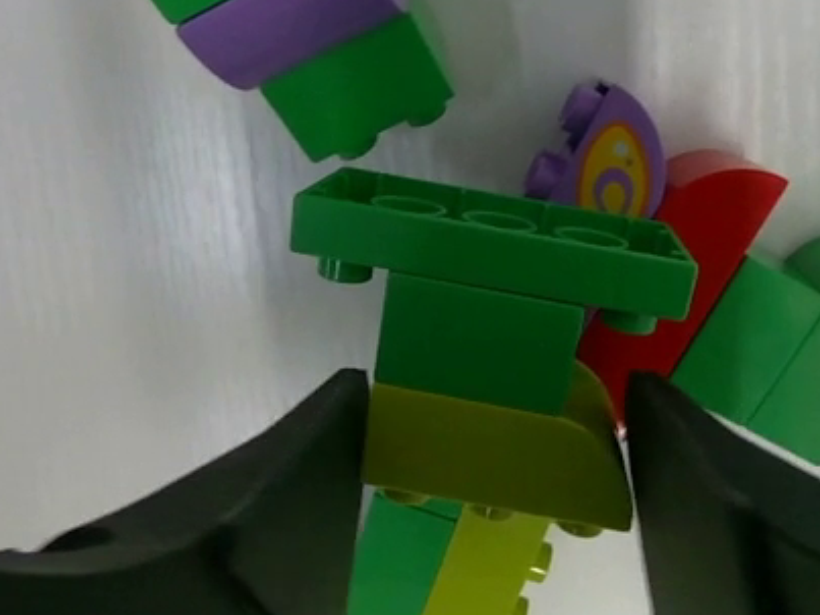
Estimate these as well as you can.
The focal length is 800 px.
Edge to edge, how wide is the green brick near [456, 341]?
0.7 inches
